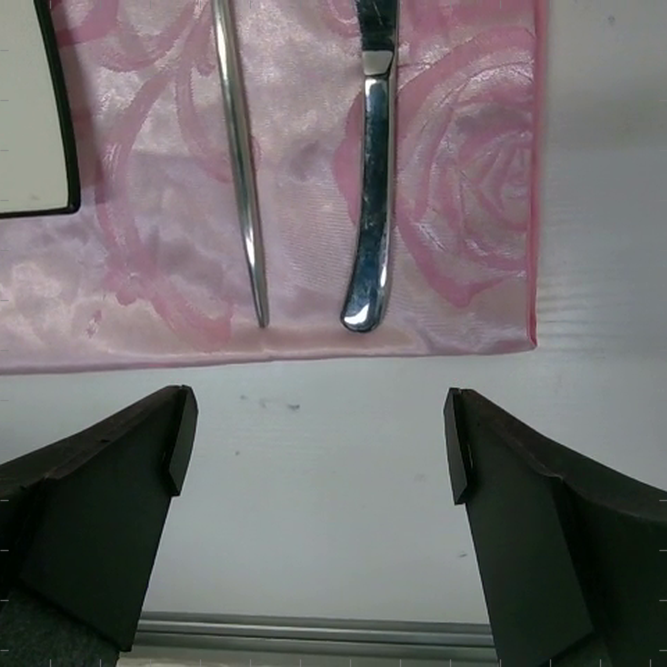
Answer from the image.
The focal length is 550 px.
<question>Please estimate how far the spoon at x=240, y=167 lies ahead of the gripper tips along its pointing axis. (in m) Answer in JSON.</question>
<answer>{"answer_m": 0.109}</answer>
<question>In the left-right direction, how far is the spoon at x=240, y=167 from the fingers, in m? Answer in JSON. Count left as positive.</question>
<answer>{"left_m": 0.034}</answer>
